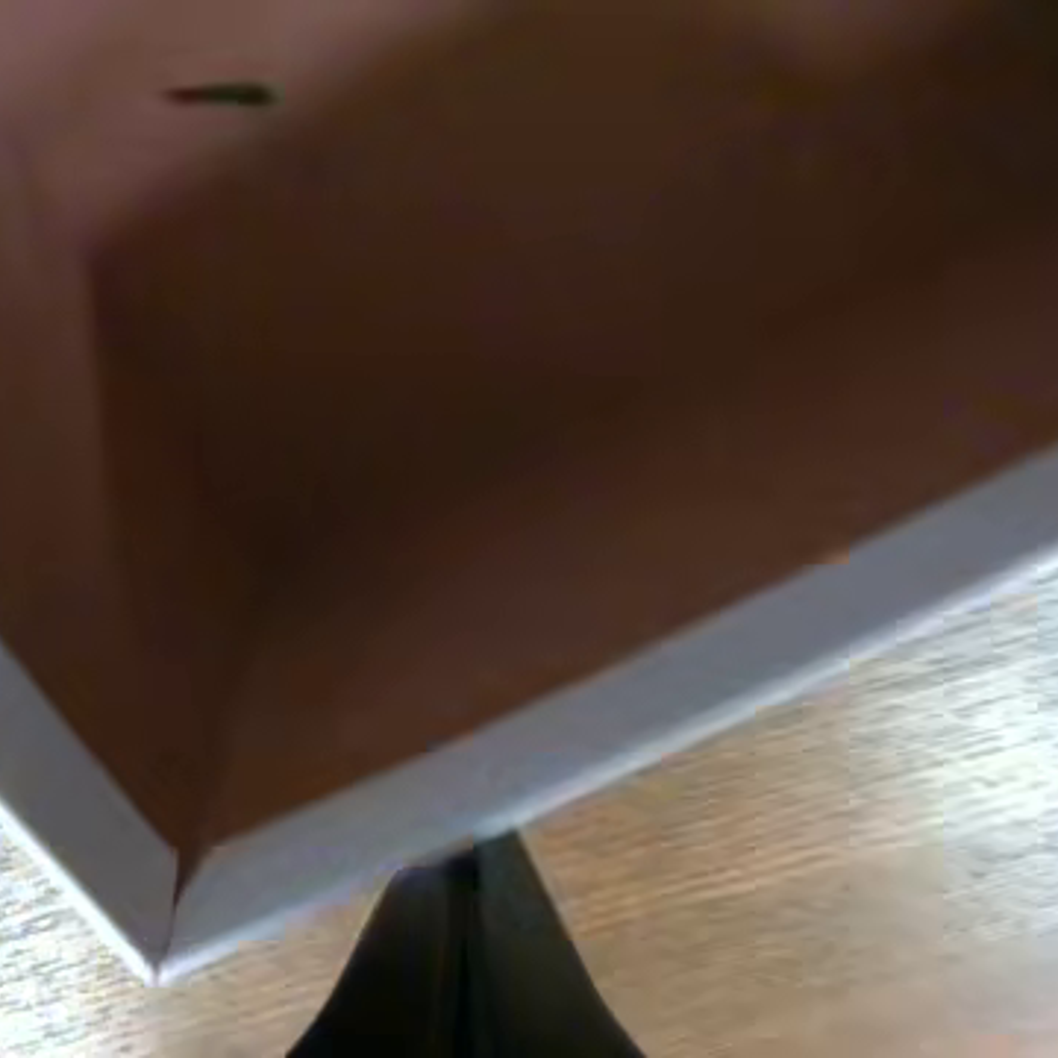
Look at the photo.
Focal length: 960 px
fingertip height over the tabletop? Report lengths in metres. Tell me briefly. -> The tool tip's height over the tabletop is 0.076 m.
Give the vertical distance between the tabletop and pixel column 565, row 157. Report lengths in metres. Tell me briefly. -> Relative to the tabletop, the height of pixel column 565, row 157 is 0.000 m.
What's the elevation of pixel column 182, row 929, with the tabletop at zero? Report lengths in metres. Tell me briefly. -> Measured up from the tabletop, pixel column 182, row 929 is at 0.090 m.
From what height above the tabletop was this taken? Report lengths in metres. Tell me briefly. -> The camera is 0.157 m above the tabletop.
